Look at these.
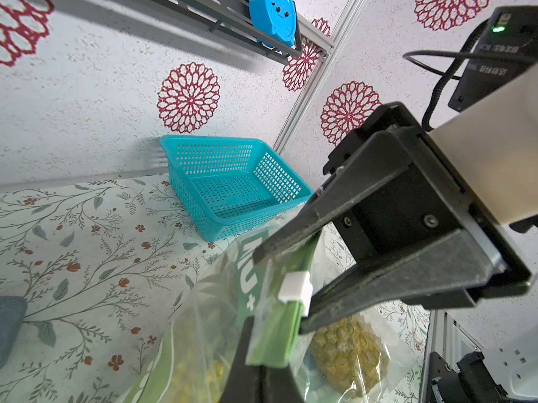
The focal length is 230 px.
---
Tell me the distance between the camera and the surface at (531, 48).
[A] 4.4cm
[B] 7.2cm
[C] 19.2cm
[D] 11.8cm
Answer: [D]
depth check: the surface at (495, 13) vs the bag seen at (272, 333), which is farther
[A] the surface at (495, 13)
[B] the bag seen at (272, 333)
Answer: [A]
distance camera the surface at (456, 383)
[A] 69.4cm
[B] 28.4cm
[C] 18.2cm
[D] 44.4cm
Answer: [D]
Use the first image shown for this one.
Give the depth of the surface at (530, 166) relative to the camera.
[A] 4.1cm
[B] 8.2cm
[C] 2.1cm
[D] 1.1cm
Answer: [B]
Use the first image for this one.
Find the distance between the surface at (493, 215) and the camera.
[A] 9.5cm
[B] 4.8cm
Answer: [A]
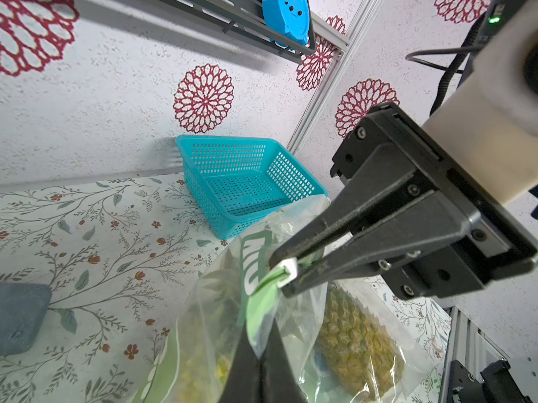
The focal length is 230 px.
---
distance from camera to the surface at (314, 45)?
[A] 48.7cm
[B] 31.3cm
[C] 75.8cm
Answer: [A]
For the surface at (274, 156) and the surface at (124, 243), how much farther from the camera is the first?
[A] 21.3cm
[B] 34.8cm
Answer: [B]
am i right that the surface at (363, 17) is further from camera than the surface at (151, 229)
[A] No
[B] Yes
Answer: [B]
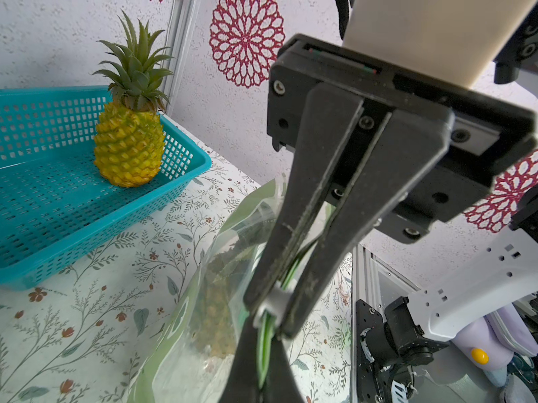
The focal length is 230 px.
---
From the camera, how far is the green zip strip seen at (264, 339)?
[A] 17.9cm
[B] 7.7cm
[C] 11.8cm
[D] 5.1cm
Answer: [B]
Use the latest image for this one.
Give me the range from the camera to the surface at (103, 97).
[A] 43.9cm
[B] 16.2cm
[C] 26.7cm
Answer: [A]
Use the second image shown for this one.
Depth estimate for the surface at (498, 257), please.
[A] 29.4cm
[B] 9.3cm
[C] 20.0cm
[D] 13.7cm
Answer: [B]
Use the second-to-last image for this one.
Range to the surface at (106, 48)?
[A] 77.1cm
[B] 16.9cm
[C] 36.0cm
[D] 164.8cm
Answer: [C]
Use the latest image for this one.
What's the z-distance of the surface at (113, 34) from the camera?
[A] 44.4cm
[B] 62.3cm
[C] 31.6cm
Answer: [A]
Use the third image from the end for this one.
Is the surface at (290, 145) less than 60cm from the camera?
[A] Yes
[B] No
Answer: [B]
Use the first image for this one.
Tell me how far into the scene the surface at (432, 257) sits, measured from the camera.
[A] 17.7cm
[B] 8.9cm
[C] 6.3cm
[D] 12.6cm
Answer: [B]
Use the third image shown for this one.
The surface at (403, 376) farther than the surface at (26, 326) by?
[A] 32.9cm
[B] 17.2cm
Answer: [B]
